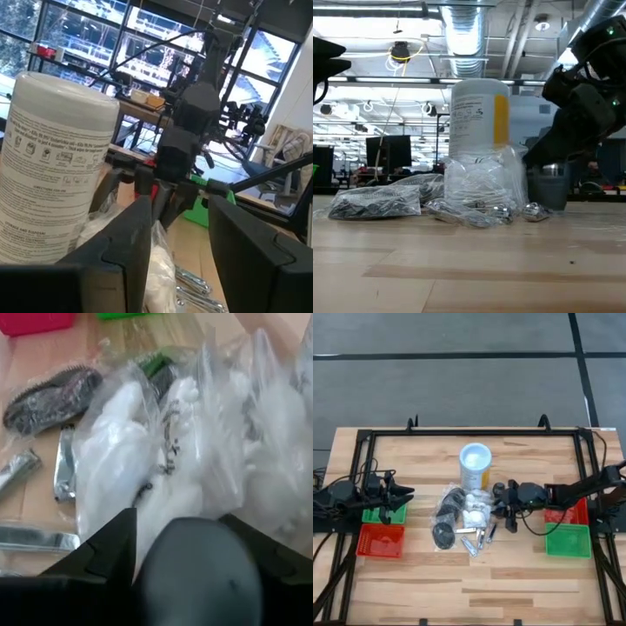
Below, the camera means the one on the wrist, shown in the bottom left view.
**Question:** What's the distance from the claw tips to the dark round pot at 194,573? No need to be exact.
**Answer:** About 5cm.

